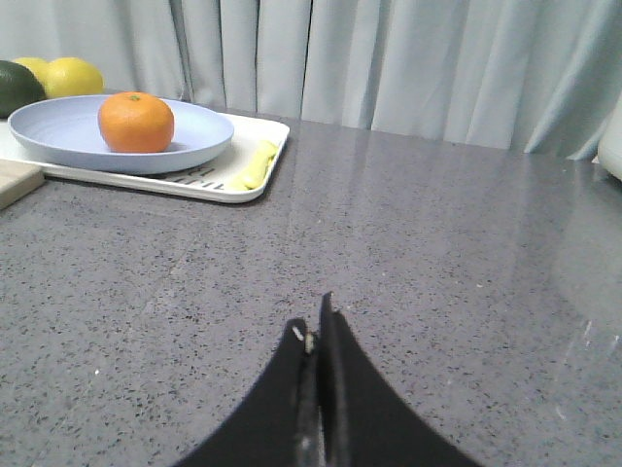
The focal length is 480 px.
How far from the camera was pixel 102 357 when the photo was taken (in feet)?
0.842

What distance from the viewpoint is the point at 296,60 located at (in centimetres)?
71.9

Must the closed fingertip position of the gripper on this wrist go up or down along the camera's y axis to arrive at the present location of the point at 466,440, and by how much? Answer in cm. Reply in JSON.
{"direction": "down", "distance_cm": 7.4}

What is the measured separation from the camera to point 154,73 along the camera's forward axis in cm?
76.1

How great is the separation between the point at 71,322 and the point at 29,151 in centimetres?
24.3

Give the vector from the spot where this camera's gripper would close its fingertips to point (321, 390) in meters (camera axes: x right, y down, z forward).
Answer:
(0.000, 0.002, -0.018)

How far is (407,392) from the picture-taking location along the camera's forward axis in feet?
0.850

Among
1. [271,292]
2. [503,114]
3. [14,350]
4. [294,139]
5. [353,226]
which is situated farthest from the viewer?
[503,114]

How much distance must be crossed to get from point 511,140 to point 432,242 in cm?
38.8

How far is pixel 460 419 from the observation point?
0.809 ft

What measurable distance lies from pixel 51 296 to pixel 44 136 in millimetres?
287

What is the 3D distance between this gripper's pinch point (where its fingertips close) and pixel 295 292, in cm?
21.3

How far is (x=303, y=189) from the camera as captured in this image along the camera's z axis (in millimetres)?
496

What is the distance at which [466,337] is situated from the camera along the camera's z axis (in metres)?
0.309

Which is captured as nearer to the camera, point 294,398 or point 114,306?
point 294,398

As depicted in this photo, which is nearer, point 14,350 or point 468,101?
point 14,350

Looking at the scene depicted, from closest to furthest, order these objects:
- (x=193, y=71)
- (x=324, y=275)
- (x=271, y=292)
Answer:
(x=271, y=292), (x=324, y=275), (x=193, y=71)

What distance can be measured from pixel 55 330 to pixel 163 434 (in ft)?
0.324

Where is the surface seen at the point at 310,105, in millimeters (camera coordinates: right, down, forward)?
(4, -180, 740)

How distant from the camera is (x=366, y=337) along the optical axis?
0.296m

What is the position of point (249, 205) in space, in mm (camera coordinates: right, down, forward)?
(-55, -15, 445)

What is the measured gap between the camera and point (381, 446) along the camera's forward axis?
65 mm

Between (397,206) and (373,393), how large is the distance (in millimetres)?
414

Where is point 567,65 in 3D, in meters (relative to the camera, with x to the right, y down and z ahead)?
(0.353, -0.213, 0.658)

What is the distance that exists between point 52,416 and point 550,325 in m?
0.304

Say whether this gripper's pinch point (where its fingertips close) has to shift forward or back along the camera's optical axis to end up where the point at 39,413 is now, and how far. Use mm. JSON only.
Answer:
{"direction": "forward", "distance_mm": 105}

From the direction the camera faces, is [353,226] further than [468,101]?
No
